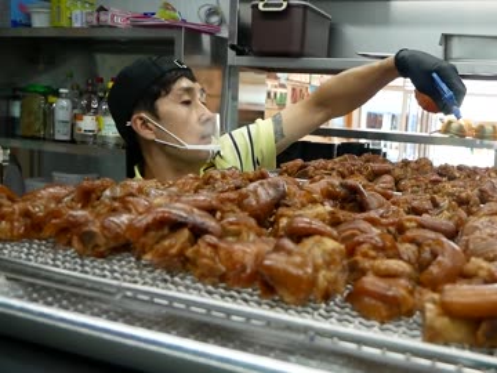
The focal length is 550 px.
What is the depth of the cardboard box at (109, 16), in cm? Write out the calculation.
Opposite edges: (88, 15), (131, 18)
True size ≈ 26.9 cm
Size in the image = √((131 - 88)² + (18 - 15)²) = 43 px
Depth = focal length × true size / size in the image = 550 × 26.9 / 43 = 344.1 cm
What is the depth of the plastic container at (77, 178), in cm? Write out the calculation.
Opposite edges: (51, 174), (98, 177)
True size ≈ 32.1 cm
Size in the image = √((98 - 51)² + (177 - 174)²) = 47 px
Depth = focal length × true size / size in the image = 550 × 32.1 / 47 = 375.6 cm
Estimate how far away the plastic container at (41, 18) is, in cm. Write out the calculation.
Opposite edges: (30, 17), (50, 17)
True size ≈ 13.6 cm
Size in the image = 50 - 30 = 20 px
Depth = focal length × true size / size in the image = 550 × 13.6 / 20 = 374.0 cm
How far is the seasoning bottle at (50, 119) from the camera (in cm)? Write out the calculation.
Opposite edges: (51, 94), (47, 139)
True size ≈ 33.2 cm
Size in the image = √((51 - 47)² + (139 - 94)²) = 45 px
Depth = focal length × true size / size in the image = 550 × 33.2 / 45 = 405.8 cm
